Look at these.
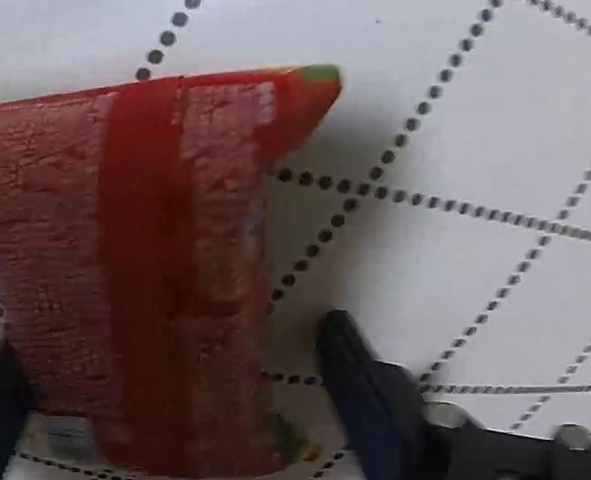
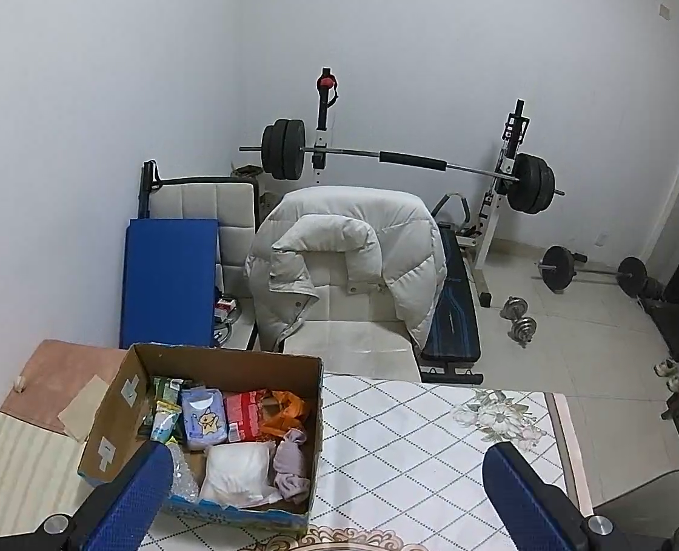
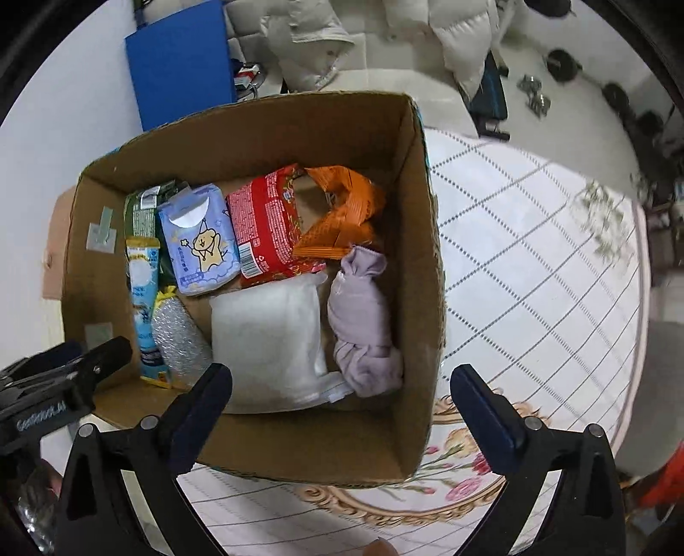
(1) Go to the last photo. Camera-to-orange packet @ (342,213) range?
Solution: approximately 181 mm
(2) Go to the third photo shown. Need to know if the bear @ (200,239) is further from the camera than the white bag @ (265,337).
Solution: yes
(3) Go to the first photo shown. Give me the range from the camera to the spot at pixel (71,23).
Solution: approximately 78 mm
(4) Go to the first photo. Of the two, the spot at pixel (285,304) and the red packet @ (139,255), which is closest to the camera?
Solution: the red packet @ (139,255)
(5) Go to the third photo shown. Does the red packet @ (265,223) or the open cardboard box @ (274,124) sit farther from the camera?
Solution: the red packet
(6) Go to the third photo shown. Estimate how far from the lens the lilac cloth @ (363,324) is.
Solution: approximately 196 mm
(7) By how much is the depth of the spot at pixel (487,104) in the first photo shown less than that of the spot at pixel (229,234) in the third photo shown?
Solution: 127 mm
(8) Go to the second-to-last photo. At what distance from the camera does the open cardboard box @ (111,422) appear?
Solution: approximately 477 mm
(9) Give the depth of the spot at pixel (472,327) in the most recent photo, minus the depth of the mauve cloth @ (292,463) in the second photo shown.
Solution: -240 mm
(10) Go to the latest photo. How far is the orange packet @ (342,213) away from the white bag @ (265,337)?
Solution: approximately 106 mm
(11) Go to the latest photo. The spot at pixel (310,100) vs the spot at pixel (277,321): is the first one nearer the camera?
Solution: yes
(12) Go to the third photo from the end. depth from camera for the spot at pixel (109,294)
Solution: approximately 83 mm
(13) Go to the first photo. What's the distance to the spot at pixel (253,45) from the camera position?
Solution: approximately 86 mm
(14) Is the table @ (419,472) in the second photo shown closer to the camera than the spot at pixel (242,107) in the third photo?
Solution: no
